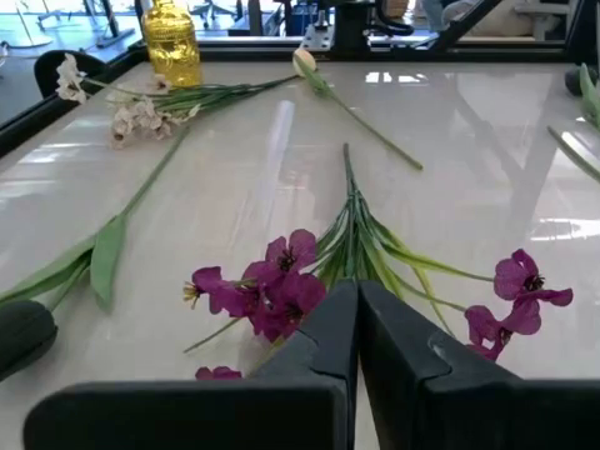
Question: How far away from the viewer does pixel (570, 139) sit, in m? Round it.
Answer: Estimated at 0.42m.

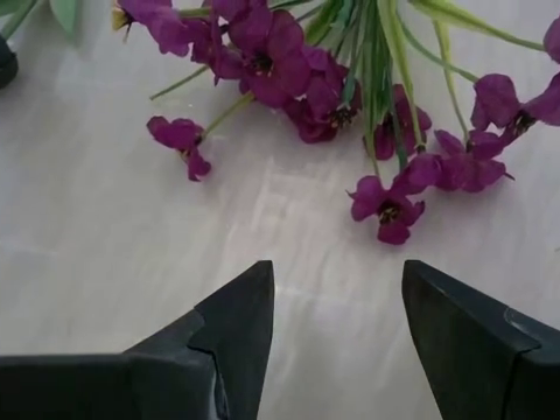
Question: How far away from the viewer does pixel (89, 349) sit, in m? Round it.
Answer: Estimated at 0.15m.

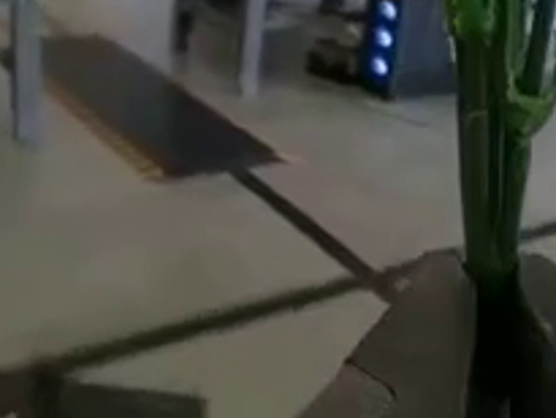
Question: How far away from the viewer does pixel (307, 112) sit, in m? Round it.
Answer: Estimated at 3.54m.

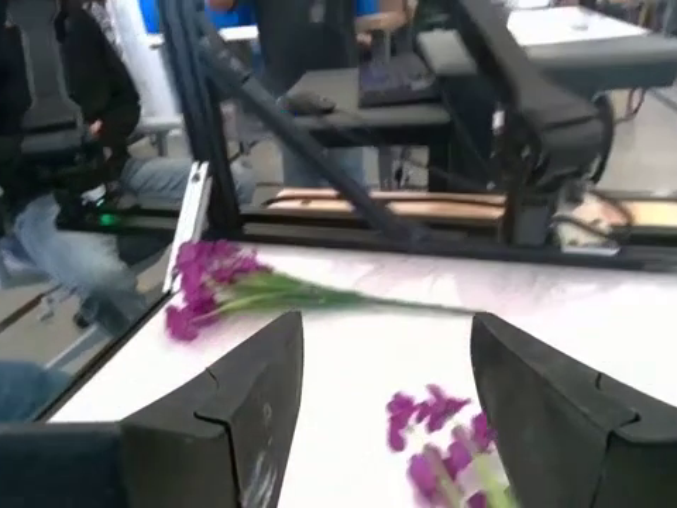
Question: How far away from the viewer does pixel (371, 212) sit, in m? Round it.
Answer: Estimated at 0.51m.

